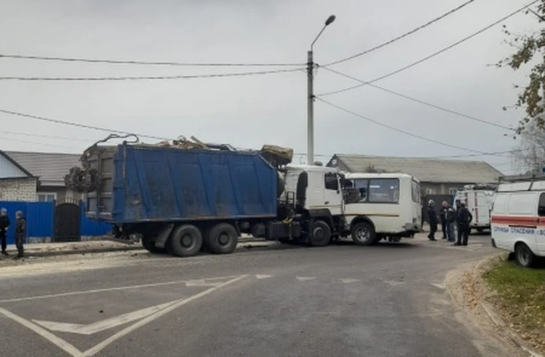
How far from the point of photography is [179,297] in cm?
955

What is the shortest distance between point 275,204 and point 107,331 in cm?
1199

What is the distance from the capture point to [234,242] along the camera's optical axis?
1755cm

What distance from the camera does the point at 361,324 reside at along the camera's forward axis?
7.64 metres

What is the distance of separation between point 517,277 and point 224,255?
844 cm

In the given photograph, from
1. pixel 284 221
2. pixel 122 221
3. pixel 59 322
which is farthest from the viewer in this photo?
pixel 284 221

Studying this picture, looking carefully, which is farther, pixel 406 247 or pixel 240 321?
pixel 406 247

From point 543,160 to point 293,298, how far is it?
2894 centimetres

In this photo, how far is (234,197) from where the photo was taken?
695 inches

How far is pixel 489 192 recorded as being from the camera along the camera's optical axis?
2800cm

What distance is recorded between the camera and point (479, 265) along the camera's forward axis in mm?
14477

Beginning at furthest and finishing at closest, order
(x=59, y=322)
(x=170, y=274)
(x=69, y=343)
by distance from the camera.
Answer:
(x=170, y=274) > (x=59, y=322) > (x=69, y=343)

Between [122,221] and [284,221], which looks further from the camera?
[284,221]

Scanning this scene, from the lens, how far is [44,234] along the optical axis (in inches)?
833

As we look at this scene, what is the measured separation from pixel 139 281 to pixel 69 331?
4.43 metres

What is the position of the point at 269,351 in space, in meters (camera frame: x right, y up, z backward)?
(-0.03, -1.92, -6.21)

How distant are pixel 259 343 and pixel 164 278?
18.7 feet

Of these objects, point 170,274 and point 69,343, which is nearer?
point 69,343

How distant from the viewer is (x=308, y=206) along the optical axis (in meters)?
19.8

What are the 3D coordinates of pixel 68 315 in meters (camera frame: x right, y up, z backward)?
(-2.91, -1.96, -7.96)

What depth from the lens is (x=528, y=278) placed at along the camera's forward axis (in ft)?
36.6

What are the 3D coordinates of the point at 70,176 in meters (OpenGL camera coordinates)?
(-5.89, 0.05, -16.28)

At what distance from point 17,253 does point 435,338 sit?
46.3 ft
